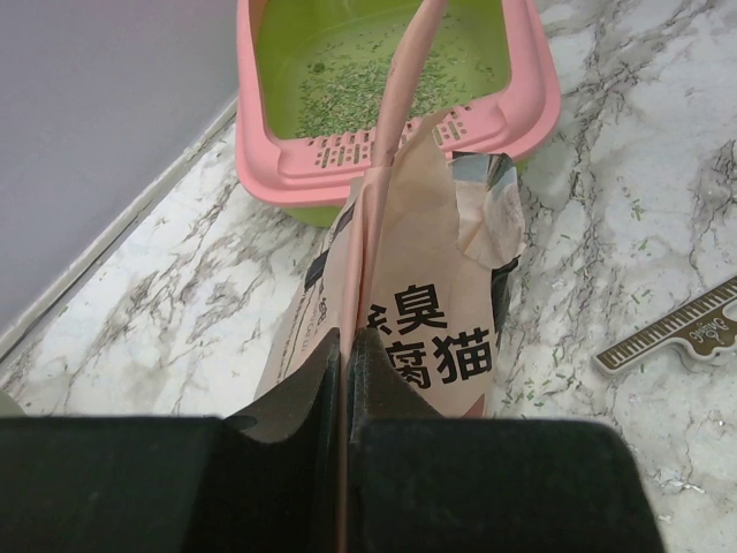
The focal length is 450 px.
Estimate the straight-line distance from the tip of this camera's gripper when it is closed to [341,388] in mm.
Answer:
53

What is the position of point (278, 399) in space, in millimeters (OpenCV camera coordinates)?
(-18, 22, 87)

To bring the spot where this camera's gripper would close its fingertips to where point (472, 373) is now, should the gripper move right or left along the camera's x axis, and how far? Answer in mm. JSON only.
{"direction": "right", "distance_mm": 54}

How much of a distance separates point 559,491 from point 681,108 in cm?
51.1

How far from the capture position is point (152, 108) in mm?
513

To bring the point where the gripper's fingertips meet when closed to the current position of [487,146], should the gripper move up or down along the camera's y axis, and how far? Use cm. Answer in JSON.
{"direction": "up", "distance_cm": 11.9}

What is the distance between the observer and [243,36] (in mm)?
400

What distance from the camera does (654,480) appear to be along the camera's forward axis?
11.50 inches

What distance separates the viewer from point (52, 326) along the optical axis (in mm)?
473

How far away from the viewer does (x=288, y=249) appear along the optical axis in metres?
0.447

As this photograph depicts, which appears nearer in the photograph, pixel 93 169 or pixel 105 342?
pixel 105 342

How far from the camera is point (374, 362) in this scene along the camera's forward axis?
0.108 m

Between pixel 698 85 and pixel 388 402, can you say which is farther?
pixel 698 85

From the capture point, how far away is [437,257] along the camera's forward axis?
19.3 centimetres

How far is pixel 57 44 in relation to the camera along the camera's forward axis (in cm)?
41.5

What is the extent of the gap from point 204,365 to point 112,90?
0.310m

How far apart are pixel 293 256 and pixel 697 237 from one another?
0.350 metres

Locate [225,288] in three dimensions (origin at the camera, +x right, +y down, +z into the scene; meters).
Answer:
(-0.145, 0.006, 0.443)

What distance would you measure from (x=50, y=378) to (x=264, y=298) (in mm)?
232

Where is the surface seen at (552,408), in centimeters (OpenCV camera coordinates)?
(13.0, 9.1, 32.7)

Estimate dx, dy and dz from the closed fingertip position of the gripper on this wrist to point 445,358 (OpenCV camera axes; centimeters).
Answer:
(4.1, 1.7, 6.0)

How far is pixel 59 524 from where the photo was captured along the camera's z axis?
2.9 centimetres

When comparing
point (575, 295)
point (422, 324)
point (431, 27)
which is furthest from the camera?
point (575, 295)

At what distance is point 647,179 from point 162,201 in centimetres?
50.4

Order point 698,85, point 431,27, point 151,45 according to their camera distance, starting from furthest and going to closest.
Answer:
1. point 151,45
2. point 698,85
3. point 431,27

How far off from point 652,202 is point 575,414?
0.198m

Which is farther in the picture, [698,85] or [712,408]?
[698,85]
